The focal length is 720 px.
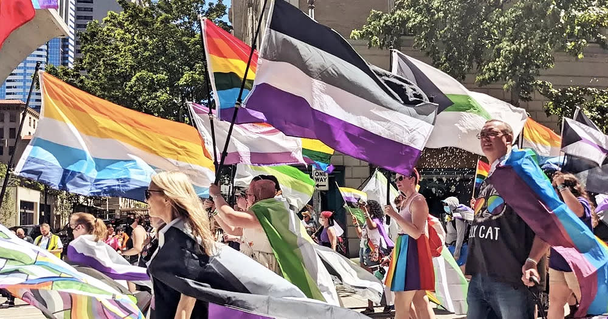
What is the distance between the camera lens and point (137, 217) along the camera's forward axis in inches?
781

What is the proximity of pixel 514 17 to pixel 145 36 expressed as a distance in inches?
635

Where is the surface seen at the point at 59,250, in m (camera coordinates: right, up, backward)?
(-4.64, -1.73, -13.57)

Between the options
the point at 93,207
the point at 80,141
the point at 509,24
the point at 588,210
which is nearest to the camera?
the point at 588,210

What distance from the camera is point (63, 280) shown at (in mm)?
4879

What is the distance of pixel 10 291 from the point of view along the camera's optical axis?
185 inches

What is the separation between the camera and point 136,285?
26.3 feet

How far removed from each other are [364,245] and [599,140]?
4.05m

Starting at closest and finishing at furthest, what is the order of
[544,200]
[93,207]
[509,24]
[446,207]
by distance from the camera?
[544,200] → [446,207] → [509,24] → [93,207]

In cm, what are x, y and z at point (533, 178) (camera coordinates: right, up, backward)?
(139, -11, -434)

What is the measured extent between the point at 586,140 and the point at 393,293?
169 inches

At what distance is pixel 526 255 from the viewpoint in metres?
4.46

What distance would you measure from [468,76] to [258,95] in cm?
1827

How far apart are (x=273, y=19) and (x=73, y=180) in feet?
11.8

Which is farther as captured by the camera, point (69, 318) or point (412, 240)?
point (412, 240)

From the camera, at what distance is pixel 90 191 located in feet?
28.2

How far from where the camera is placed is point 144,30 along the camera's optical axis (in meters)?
29.3

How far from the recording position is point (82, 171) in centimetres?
865

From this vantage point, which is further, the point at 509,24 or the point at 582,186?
the point at 509,24

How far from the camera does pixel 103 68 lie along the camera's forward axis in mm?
28422

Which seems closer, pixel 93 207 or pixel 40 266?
pixel 40 266

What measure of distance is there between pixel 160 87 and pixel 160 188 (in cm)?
2431

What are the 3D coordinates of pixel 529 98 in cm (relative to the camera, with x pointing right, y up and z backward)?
(688, 187, -2183)
